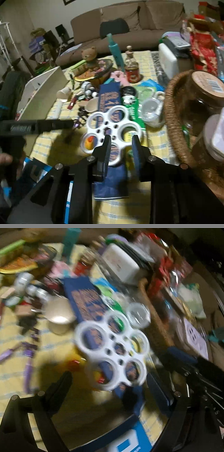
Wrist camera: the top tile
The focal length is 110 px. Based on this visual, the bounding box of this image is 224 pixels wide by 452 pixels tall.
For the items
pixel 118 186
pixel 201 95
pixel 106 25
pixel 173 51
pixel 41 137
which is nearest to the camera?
pixel 201 95

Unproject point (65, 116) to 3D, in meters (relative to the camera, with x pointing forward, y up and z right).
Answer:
(0.336, -0.015, -0.155)

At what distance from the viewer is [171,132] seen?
0.447 feet

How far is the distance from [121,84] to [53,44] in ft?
6.916

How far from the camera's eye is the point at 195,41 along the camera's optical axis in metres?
0.149

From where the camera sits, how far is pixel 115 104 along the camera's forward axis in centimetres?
22.4

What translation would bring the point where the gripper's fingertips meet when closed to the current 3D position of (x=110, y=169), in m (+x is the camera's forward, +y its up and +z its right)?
(0.030, -0.061, -0.015)

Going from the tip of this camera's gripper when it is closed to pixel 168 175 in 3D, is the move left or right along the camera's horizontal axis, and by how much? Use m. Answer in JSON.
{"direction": "right", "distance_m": 0.025}

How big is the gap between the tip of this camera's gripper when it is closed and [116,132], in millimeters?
51

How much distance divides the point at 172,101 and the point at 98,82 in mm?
271

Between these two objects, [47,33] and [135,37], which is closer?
[135,37]

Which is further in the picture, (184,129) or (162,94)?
(162,94)

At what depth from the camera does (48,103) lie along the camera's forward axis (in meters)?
0.387

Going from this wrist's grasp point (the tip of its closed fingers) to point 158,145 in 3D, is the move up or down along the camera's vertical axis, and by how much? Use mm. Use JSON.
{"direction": "down", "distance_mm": 31}

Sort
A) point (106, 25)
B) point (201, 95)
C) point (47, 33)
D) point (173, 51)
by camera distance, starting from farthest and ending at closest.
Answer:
1. point (47, 33)
2. point (106, 25)
3. point (173, 51)
4. point (201, 95)

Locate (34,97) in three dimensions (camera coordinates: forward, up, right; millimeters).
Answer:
(311, 51, -288)

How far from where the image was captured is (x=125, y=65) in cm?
30.9

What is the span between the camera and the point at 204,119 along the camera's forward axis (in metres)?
0.137

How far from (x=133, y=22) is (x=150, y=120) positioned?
1441 millimetres

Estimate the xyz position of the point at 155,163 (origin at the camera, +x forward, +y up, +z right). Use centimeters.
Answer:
(6.8, -3.8, 3.2)

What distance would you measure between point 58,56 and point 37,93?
3.738 feet

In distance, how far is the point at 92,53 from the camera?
12.98 inches

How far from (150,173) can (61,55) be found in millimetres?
1488

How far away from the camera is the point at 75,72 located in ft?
1.246

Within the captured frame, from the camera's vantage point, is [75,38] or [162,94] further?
[75,38]

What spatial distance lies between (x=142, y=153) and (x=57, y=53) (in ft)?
5.197

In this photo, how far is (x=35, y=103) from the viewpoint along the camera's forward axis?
1.051 ft
